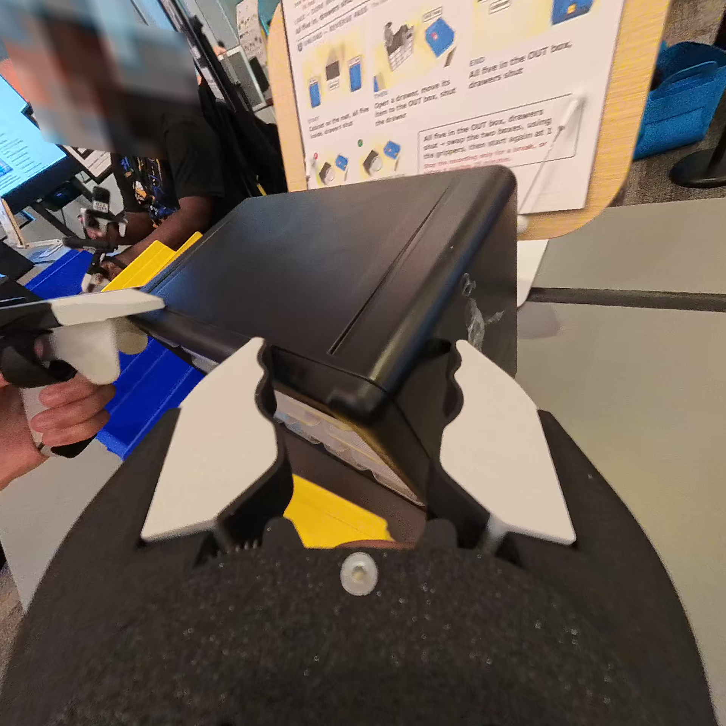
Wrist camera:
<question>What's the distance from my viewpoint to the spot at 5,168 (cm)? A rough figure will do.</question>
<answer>248</answer>
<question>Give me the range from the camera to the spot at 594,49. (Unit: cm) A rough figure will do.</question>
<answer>21</answer>
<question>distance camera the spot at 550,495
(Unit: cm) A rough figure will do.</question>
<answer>7</answer>
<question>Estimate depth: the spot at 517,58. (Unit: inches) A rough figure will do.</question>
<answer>9</answer>
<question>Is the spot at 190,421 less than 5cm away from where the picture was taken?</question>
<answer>no</answer>
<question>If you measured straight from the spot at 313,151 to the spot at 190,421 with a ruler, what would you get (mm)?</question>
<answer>369</answer>
